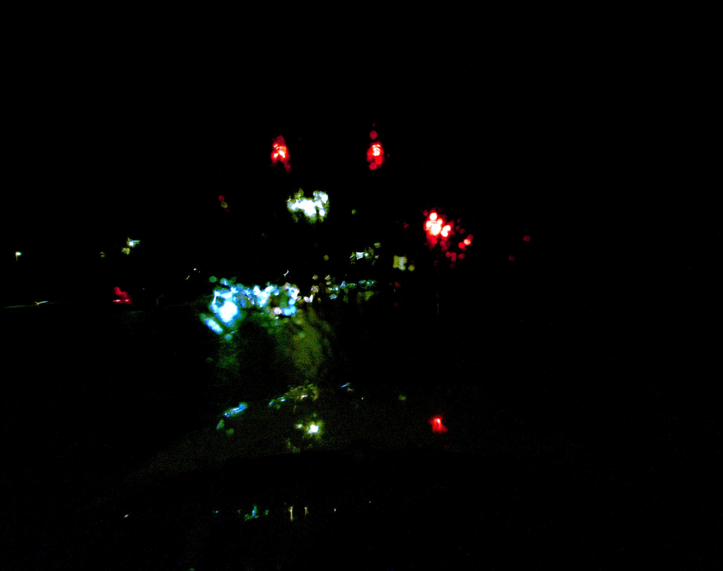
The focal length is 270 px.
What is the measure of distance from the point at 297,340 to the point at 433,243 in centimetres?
2349

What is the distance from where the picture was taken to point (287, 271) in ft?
65.3

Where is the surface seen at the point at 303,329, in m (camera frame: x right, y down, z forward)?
(-2.18, 1.56, 9.44)

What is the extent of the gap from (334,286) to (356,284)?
14161 mm

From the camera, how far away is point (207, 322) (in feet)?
37.8

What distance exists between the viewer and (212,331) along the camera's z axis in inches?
361

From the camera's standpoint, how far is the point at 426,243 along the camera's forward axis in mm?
9779

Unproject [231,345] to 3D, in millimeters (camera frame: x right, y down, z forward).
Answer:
(-3505, 1571, 7008)

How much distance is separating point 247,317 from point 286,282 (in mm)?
3546

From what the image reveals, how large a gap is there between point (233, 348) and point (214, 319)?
280 inches

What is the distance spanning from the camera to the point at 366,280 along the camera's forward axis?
232ft

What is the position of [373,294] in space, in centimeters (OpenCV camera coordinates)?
(173, 261, 7090)

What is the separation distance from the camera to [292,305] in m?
19.9

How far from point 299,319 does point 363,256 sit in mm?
59313

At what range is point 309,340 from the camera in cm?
747

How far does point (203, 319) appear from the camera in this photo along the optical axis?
12.8 m

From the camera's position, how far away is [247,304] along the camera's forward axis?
18950mm
